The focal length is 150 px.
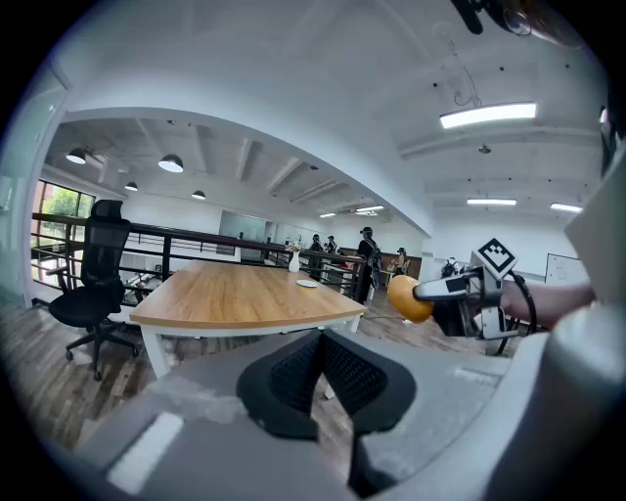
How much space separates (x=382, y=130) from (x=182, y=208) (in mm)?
7160

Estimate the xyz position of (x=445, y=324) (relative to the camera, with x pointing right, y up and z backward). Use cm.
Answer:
(23.0, -12.6, -19.5)

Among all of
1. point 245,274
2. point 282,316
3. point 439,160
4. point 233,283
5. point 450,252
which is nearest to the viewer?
point 282,316

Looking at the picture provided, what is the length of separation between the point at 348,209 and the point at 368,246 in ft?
10.06

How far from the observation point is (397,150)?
2.62 meters

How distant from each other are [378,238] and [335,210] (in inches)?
82.74

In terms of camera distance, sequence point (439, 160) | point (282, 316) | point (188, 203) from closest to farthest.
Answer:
1. point (282, 316)
2. point (439, 160)
3. point (188, 203)

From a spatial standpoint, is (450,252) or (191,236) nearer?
(191,236)

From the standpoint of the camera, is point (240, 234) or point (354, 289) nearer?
point (354, 289)

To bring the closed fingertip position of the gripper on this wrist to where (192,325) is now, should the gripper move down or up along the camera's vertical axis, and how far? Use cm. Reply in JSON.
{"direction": "down", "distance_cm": 16.6}

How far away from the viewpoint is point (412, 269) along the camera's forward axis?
15.217 feet

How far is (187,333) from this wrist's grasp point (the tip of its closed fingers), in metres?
0.51

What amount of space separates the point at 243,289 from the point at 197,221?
641.9cm

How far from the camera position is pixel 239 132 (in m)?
1.30

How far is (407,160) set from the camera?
2.80 meters

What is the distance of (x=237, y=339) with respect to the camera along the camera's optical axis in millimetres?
1273

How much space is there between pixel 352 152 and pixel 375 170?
0.58 meters

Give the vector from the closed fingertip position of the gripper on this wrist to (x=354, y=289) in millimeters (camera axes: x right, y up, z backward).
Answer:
(691, -592, -2436)

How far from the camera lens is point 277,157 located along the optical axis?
4146 millimetres

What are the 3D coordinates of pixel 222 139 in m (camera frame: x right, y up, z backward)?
(-2.720, 3.338, -3.274)

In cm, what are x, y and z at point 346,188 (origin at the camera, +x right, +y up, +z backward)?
(110.8, 229.0, -491.3)

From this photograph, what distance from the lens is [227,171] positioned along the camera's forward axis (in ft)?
16.87

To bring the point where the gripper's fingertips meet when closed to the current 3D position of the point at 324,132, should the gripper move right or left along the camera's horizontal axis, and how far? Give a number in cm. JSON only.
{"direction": "right", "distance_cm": 11.7}

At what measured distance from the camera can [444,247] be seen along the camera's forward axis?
3.80 metres

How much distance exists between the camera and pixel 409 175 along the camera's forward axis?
301.6cm

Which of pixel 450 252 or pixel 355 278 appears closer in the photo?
pixel 355 278

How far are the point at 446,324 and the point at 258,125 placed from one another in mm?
2049
